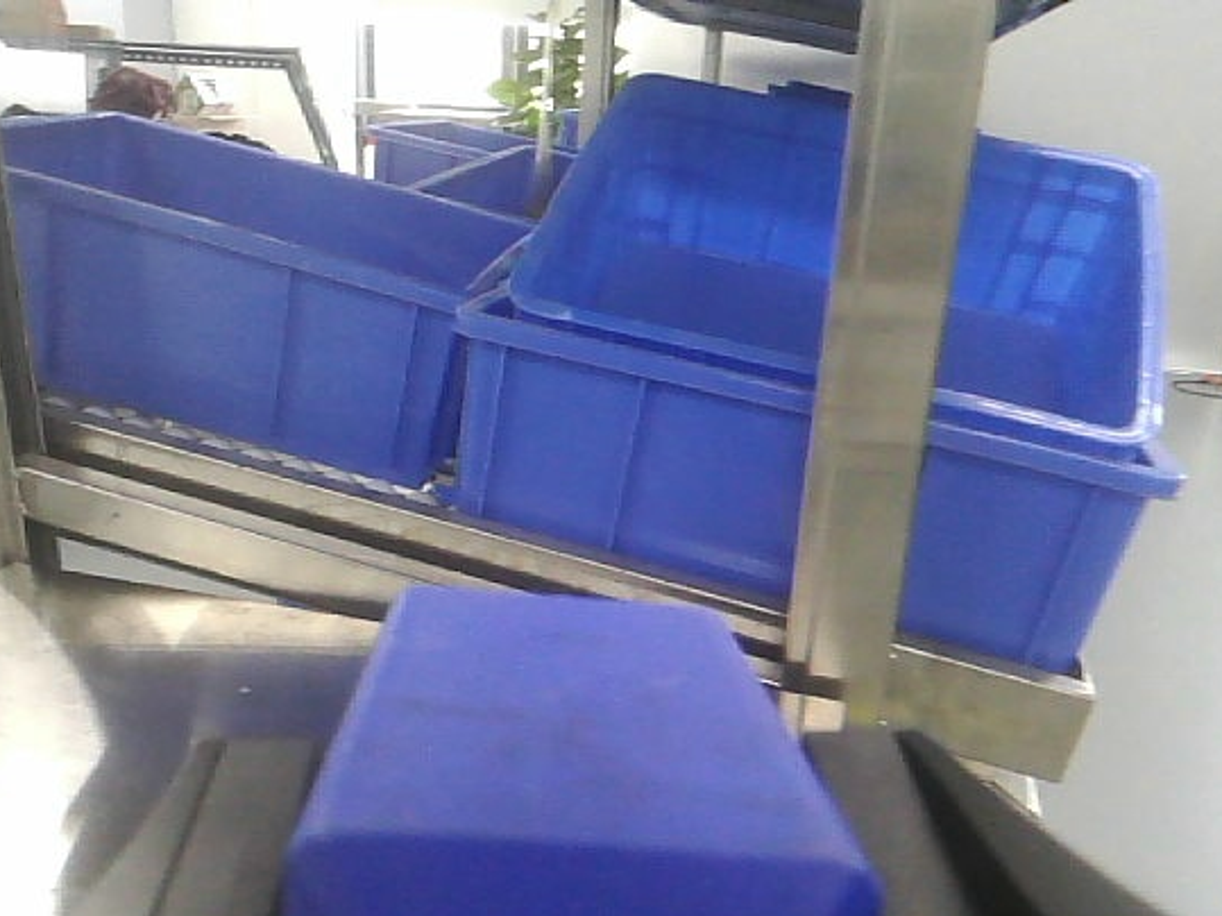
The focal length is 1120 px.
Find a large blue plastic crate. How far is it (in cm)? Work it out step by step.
Location: (576, 871)
Endpoints: (295, 838), (851, 838)
Span in the image = 851 - 295 = 556 px
Real span ~ 3.9 cm
Distance = focal length * real span / span in the image = 1120 * 3.9 / 556 = 7.9 cm
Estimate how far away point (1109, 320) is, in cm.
86.1
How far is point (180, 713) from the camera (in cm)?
64.1
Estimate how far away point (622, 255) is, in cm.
96.4
